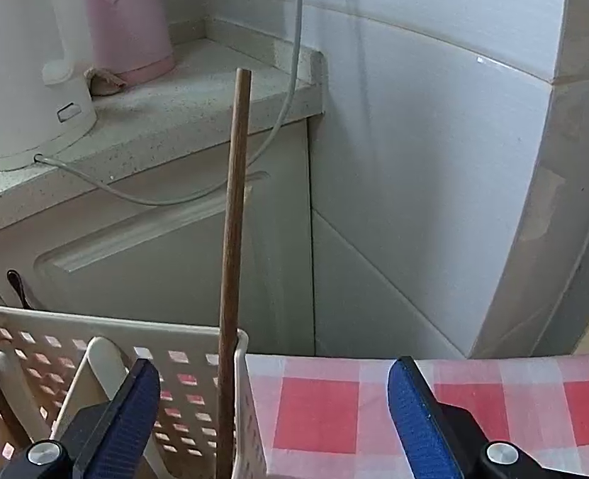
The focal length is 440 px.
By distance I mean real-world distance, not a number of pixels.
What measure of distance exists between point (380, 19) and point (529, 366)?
0.334 metres

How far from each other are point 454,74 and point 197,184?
323 mm

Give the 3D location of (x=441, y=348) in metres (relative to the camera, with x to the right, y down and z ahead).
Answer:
(0.172, 0.125, 0.480)

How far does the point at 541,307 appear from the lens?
48.1 cm

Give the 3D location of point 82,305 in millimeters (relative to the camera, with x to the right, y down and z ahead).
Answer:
(-284, 87, 533)

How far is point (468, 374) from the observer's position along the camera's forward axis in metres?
0.309

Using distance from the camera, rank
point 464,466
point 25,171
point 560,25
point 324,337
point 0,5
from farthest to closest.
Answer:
point 324,337 → point 25,171 → point 0,5 → point 560,25 → point 464,466

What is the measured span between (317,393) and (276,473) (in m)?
0.069

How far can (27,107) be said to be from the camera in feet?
1.242

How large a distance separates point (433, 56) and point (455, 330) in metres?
0.282

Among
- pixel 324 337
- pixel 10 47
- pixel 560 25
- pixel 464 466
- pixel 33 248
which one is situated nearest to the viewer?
pixel 464 466

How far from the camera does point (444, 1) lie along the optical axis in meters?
0.298

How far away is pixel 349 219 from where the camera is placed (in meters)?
0.574

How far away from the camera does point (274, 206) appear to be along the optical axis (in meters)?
0.617

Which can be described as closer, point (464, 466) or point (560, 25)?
point (464, 466)

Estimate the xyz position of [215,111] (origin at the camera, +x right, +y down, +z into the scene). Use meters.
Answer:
(-0.085, -0.142, 0.462)

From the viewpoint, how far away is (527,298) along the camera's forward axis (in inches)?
16.90

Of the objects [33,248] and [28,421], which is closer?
[28,421]

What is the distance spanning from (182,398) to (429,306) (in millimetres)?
349

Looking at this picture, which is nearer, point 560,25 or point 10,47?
point 560,25

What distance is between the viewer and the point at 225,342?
0.528 feet

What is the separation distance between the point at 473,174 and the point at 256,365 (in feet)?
0.784

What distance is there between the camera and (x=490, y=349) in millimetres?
457
